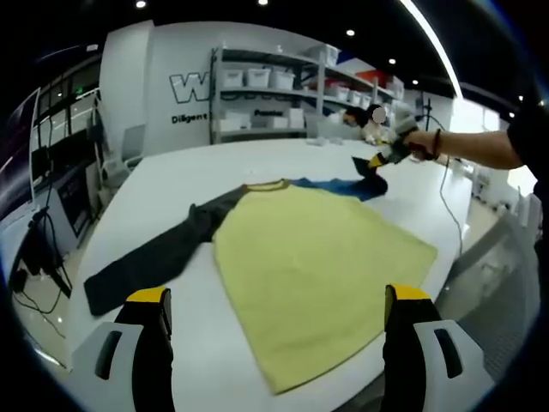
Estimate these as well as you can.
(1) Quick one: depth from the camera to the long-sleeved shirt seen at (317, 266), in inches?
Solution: Roughly 9.8 in.
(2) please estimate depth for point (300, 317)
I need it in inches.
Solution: 7.0 in, roughly.
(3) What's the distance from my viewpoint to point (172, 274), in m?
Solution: It's roughly 0.216 m from the lens.
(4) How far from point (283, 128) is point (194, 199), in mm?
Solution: approx 2275 mm
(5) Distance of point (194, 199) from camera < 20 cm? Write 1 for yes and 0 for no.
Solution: 0
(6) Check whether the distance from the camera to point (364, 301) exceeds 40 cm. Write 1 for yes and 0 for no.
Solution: 0
